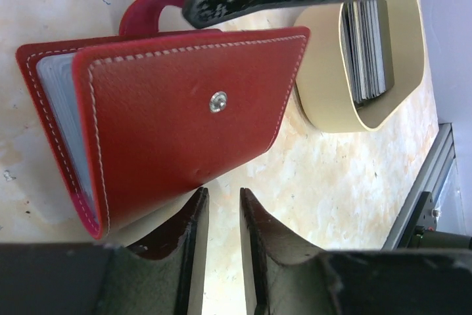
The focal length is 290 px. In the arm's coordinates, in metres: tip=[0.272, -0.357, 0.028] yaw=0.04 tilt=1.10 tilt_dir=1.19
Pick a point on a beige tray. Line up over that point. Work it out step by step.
Beige tray: at (332, 112)
Where the gripper would land: (204, 193)
Error right in the picture ≈ 0.091 m
Error up in the picture ≈ 0.055 m
Picture right, in the arm's axes = (cos(yaw), sin(yaw)) = (cos(0.04), sin(0.04)) = (0.999, 0.040)
Picture up, in the arm's axes = (-sin(yaw), cos(yaw)) = (-0.040, 0.999)
Move = error right × picture right + error up × picture up = 0.091 × (0.999, 0.040) + 0.055 × (-0.040, 0.999) = (0.089, 0.059) m
Target = tip + move = (0.272, -0.357) + (0.089, 0.059) = (0.361, -0.298) m
Length of the move = √(0.089² + 0.059²) = 0.107 m
Lined up already (within 0.02 m)? 0.107 ≥ 0.02, so no
